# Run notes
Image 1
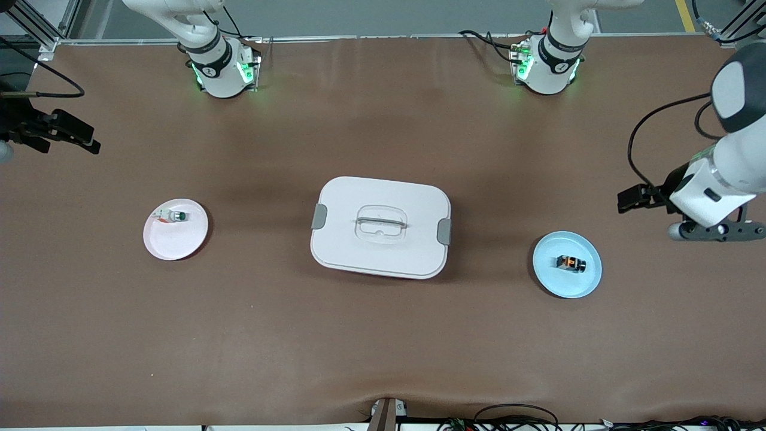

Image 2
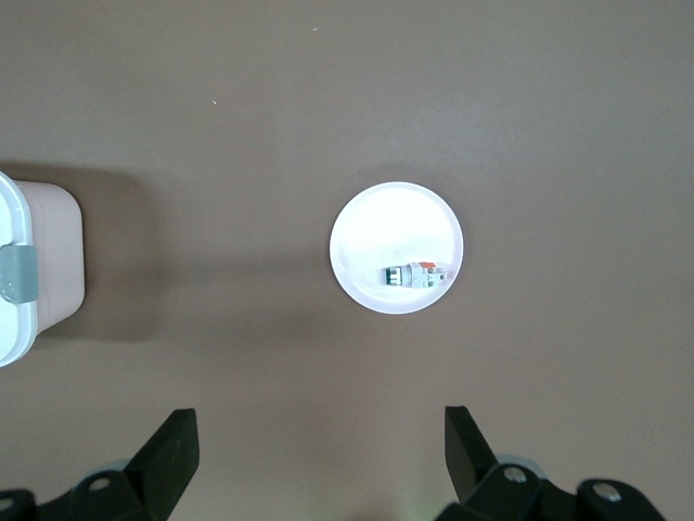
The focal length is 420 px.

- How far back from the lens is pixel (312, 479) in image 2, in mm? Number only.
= 666
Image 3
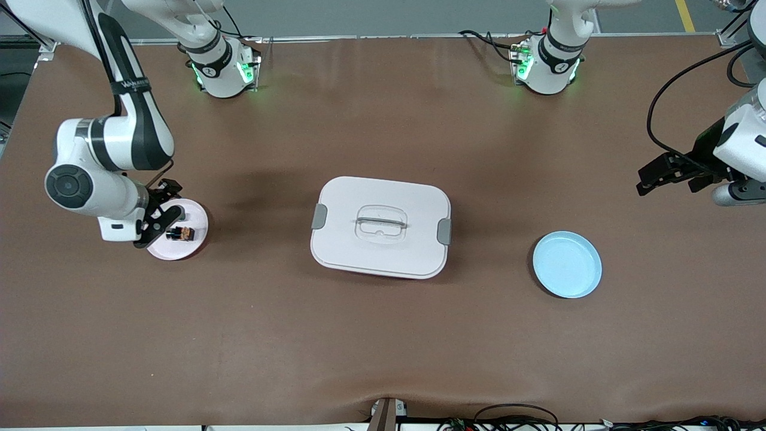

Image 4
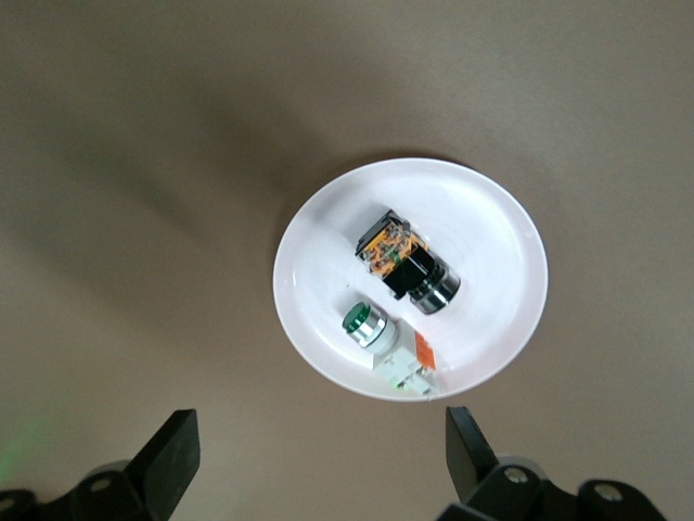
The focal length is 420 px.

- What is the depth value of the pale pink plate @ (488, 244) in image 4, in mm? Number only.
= 278
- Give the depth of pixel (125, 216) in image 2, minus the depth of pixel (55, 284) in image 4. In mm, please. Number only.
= 281
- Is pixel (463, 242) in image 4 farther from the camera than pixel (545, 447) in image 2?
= No.
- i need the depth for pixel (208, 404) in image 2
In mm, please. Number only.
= 650
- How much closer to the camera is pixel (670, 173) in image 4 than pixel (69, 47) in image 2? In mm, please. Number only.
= 311
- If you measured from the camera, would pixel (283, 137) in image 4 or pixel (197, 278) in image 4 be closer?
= pixel (283, 137) in image 4
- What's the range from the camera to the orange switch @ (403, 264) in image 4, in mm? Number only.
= 258
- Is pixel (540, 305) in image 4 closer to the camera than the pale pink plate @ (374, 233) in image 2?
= Yes.
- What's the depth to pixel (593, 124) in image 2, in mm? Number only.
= 561
